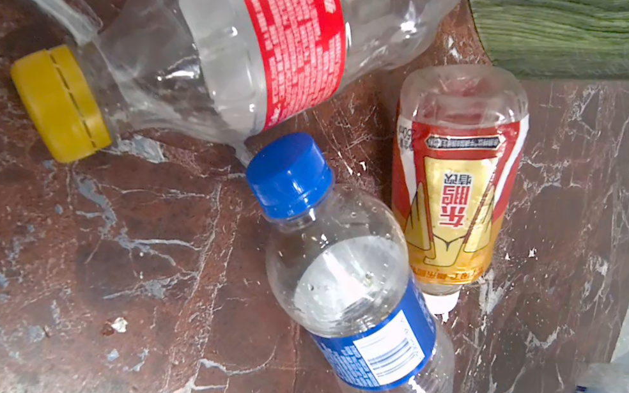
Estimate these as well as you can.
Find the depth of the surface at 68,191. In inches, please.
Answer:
The camera is 5.7 inches from the surface at 68,191.
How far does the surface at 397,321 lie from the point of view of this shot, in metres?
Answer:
Maybe 0.185 metres.
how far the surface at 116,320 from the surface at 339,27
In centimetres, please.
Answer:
12.9 centimetres or so.
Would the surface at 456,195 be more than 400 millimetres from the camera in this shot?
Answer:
no
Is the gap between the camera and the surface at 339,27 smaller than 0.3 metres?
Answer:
yes
